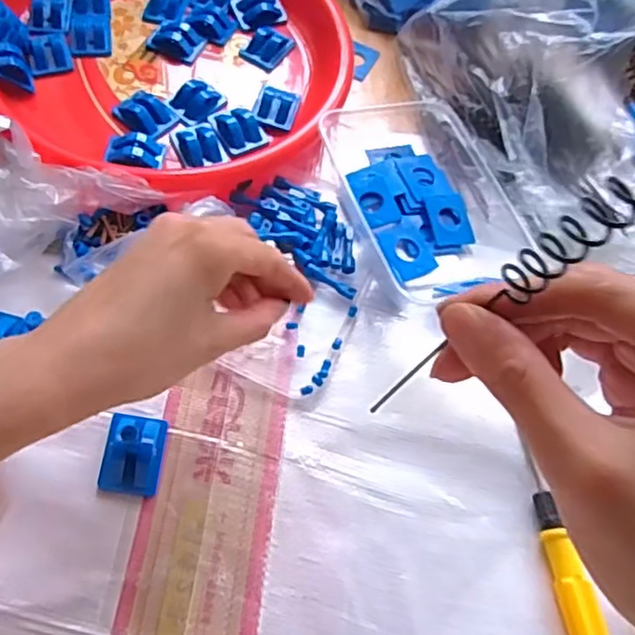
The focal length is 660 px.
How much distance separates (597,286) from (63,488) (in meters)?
0.297

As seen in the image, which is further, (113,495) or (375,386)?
(375,386)

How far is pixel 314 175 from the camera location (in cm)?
51.1

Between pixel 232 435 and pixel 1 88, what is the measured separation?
0.320 metres

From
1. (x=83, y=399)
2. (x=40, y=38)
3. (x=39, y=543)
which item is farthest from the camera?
(x=40, y=38)

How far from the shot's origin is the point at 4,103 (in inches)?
18.05

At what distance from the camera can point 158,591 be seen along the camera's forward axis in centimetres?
35.4

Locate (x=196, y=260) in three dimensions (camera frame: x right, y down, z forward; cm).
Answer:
(-5.4, -2.5, 28.3)

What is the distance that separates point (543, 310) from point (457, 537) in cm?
23.2

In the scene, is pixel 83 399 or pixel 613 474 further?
pixel 83 399

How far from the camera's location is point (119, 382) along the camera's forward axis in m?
0.268

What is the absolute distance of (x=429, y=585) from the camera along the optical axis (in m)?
0.388

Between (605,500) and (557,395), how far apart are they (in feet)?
0.095

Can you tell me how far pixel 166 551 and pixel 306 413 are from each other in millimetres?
116

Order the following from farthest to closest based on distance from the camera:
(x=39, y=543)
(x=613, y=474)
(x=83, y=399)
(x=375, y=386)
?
1. (x=375, y=386)
2. (x=39, y=543)
3. (x=83, y=399)
4. (x=613, y=474)

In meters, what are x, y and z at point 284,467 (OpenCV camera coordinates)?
(-0.022, 0.088, 0.400)

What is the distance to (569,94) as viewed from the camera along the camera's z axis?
57.4 cm

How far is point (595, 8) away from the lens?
18.72 inches

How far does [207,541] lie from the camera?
0.371 m

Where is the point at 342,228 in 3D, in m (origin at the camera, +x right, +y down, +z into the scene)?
(0.015, -0.065, 0.478)

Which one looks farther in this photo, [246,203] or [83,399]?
[246,203]

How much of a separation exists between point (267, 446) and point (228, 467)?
0.027 meters

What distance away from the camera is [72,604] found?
34.4 centimetres
